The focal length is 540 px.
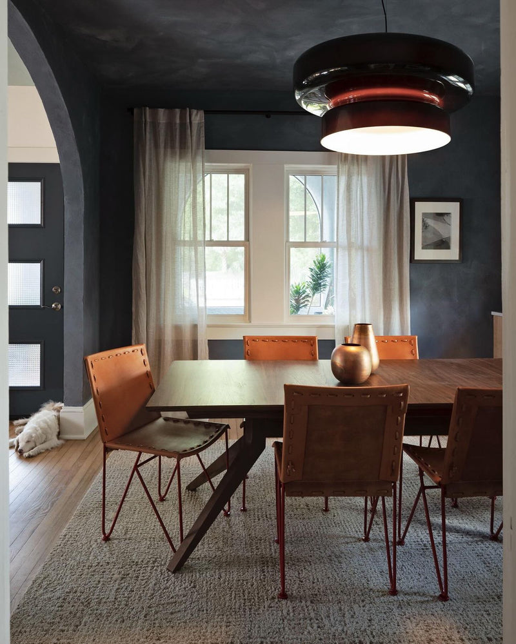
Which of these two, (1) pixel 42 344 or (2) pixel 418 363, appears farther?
(1) pixel 42 344

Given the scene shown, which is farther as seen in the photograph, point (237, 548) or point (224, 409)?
point (237, 548)

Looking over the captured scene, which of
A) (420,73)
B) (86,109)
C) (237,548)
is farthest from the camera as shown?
(86,109)

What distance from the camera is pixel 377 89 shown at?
6.52ft

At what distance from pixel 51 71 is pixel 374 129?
2.29 m

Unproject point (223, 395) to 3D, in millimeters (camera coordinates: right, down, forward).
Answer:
(-143, 305, 2219)

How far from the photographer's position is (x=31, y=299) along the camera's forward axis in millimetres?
4691

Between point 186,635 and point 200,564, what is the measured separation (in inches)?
18.3

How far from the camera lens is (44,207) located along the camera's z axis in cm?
468

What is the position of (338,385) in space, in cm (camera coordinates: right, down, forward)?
(36, 29, 243)

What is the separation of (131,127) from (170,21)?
54.0 inches

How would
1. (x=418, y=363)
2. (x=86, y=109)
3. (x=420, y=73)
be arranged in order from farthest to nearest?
1. (x=86, y=109)
2. (x=418, y=363)
3. (x=420, y=73)

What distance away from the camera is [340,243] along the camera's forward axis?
4.79 metres

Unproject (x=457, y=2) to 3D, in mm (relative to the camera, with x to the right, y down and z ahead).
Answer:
(1228, -1968, 3295)

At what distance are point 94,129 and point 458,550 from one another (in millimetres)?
4042

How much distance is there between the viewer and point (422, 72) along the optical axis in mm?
1838

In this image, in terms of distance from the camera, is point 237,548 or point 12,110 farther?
point 12,110

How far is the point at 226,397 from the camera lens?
2.18m

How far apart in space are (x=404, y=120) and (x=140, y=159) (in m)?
3.14

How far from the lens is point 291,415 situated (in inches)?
73.2

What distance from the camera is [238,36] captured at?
3723 millimetres

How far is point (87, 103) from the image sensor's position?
13.9 feet

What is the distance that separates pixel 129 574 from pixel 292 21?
3.37m
